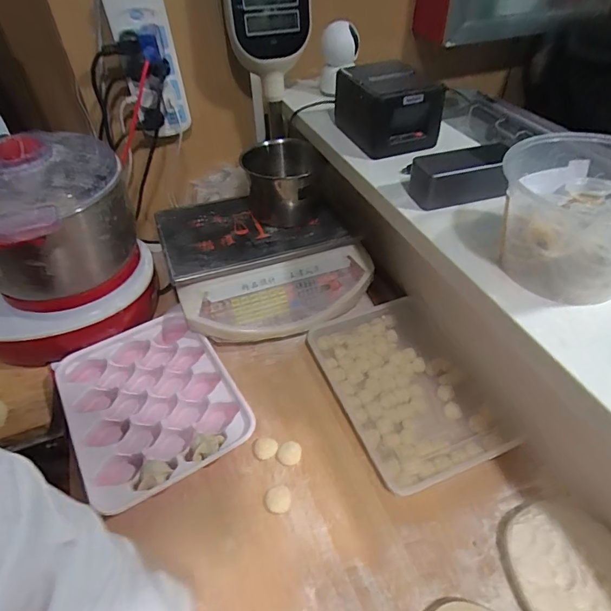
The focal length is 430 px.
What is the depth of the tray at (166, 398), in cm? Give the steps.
Edges: (82, 483), (243, 395)
Physical span: about 26.8 cm
Apparent span = sqrt((243 - 82)^2 + (483 - 395)^2) = 183 px
Distance from the camera = focal length * physical span / apparent span = 430 * 26.8 / 183 = 63.0 cm
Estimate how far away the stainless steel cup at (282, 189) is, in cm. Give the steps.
Edges: (283, 137), (283, 228)
Physical span: about 16.5 cm
Apparent span = 228 - 137 = 91 px
Distance from the camera = focal length * physical span / apparent span = 430 * 16.5 / 91 = 78.0 cm
